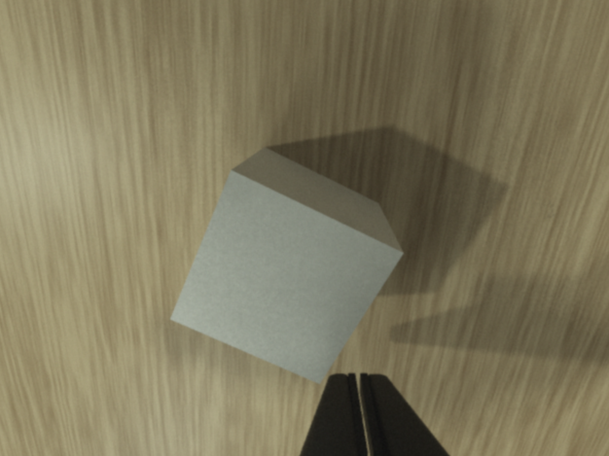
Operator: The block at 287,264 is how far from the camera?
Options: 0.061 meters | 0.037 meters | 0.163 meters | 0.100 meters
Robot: 0.061 meters
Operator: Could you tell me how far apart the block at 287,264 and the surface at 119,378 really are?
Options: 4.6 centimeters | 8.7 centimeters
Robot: 8.7 centimeters
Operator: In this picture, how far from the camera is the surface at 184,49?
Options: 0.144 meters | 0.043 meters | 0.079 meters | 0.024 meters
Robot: 0.079 meters
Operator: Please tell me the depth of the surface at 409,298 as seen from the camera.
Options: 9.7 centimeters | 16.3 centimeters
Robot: 9.7 centimeters
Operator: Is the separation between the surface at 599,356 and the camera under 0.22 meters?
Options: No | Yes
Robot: Yes
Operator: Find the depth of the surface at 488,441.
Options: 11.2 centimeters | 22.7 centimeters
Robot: 11.2 centimeters
